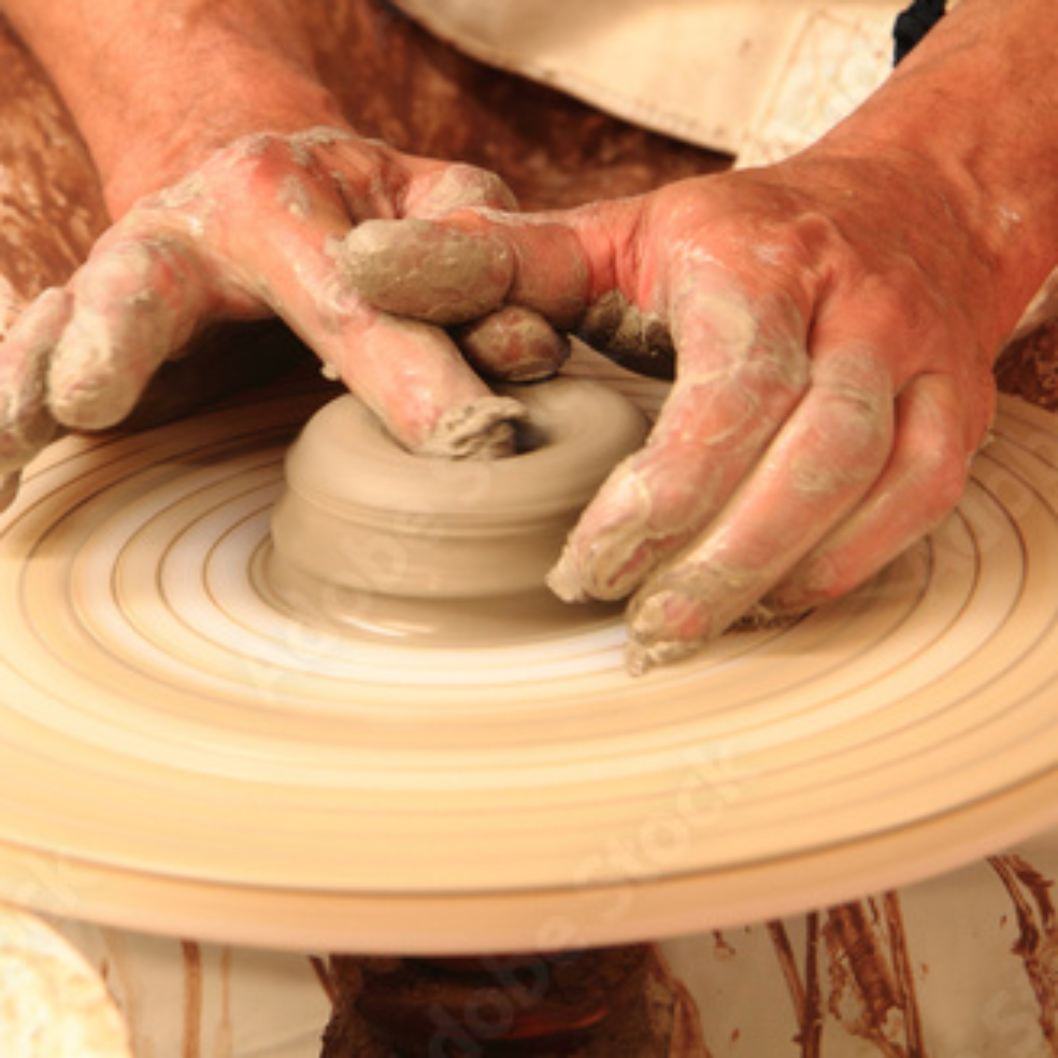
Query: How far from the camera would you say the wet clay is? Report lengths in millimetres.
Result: approximately 597 mm
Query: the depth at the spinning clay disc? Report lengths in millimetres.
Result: approximately 550 mm
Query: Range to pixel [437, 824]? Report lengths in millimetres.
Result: approximately 520 mm
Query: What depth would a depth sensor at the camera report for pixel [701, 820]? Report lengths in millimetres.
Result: approximately 518 mm
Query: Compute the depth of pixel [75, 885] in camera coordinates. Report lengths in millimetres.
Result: approximately 520 mm
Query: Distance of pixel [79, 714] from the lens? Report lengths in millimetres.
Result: approximately 574 mm
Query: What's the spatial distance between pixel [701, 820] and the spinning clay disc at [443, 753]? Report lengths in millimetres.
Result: approximately 65 mm
